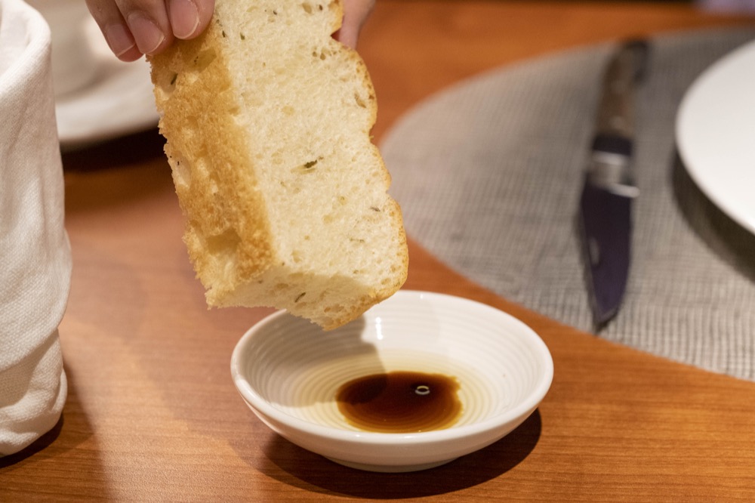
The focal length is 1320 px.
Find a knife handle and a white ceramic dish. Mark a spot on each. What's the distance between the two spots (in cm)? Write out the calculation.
Knife handle: at (621, 89), depth: about 67.0 cm
White ceramic dish: at (383, 345), depth: about 46.5 cm
Offset in the image plane: about 16.8 cm
Depth offset = 67.0 - 46.5 = 20.5 cm
Distance = sqrt(offset in the image plane^2 + depth offset^2) = sqrt(16.8^2 + 20.5^2) = 26.5 cm
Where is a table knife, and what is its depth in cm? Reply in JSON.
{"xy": [611, 183], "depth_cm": 57.7}
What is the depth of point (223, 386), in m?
0.463
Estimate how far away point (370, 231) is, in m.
0.429
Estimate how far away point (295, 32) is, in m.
0.433
